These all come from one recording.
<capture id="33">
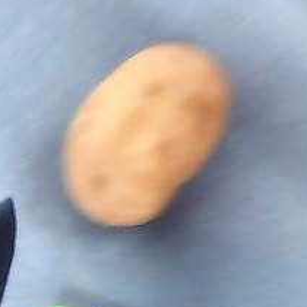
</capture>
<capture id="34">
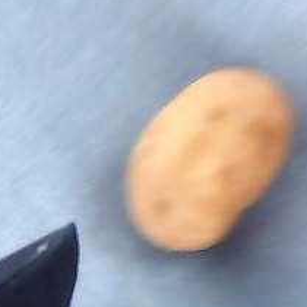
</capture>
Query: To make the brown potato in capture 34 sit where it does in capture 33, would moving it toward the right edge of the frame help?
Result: No
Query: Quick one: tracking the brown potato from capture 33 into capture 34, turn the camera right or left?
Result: Right
